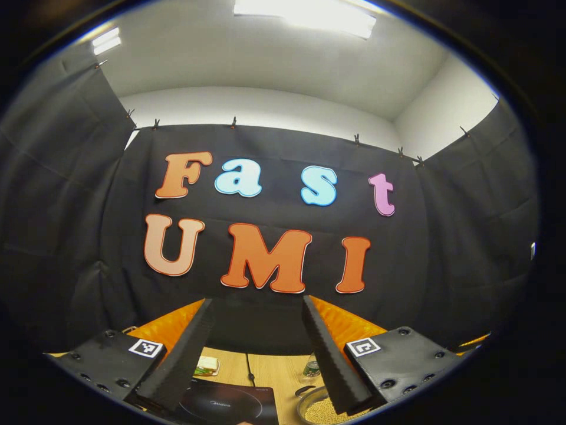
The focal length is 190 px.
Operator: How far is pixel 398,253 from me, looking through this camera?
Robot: Approximately 77.3 centimeters.
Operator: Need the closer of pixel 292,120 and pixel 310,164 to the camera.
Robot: Pixel 310,164.
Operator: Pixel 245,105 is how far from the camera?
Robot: Approximately 219.9 centimeters.
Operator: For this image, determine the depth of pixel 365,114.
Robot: Approximately 244.7 centimeters.
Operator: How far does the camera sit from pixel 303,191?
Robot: Approximately 86.7 centimeters.
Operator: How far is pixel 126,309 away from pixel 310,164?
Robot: Approximately 128.7 centimeters.
